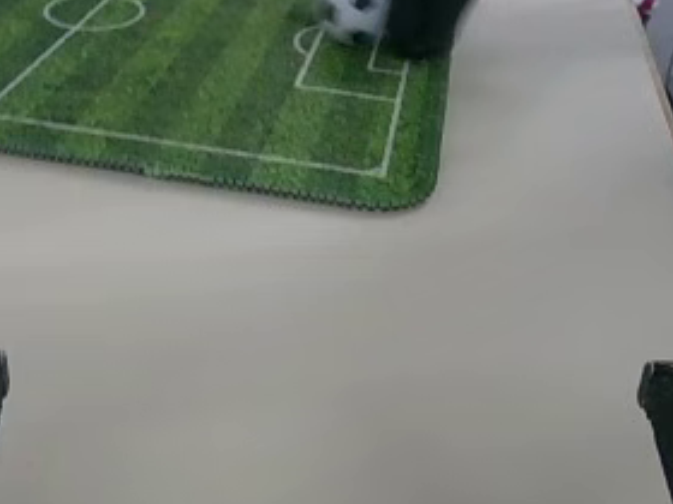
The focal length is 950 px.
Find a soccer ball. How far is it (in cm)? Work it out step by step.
Position in the image: (349, 1)
Endpoints: (316, 9), (388, 9)
Size in pixels = 388 - 316 = 72 px
Real size ~ 2.3 cm
Depth = focal length * real size / size in pixels = 950 * 2.3 / 72 = 30.3 cm
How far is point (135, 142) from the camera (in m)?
0.236
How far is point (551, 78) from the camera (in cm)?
29.3
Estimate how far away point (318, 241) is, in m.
0.208
